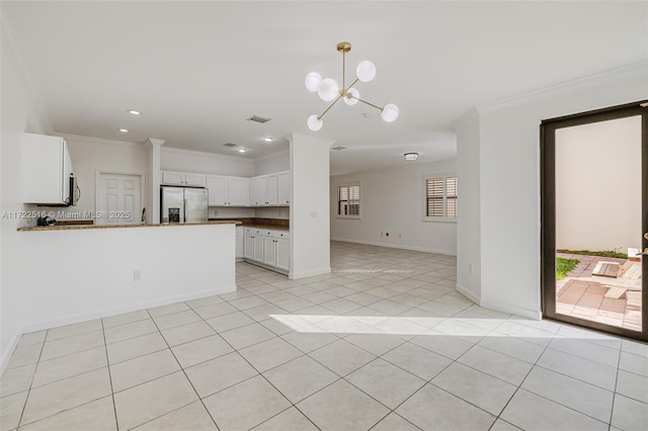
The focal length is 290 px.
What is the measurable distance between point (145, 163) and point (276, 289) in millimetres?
3947

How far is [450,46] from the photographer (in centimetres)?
237

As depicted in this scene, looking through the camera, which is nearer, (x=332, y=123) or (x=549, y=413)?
(x=549, y=413)

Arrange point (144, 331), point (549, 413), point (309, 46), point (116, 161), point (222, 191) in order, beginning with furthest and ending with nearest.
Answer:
point (222, 191) → point (116, 161) → point (144, 331) → point (309, 46) → point (549, 413)

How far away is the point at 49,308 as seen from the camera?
3.04 metres

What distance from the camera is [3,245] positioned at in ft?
7.47

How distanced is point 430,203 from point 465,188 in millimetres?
4117

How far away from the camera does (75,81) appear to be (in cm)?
301

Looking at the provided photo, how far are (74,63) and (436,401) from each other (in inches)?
160

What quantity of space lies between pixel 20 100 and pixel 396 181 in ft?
26.3

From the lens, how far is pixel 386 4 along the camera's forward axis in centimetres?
189

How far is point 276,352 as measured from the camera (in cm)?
249

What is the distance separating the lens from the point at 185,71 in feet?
9.20

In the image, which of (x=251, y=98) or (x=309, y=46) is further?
(x=251, y=98)

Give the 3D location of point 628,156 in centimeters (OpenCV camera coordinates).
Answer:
(300, -58, 284)

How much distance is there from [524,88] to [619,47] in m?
0.80

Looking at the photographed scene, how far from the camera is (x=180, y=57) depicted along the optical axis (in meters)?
2.54

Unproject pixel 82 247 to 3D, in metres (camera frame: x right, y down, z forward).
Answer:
(-2.72, 0.36, 3.24)

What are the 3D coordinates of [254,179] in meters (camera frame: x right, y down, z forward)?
(-1.67, -0.87, 6.95)

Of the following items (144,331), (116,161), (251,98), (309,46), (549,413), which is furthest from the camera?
(116,161)

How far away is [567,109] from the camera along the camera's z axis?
10.0 ft

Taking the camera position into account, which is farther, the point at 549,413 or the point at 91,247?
the point at 91,247

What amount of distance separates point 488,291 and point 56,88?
5576 millimetres
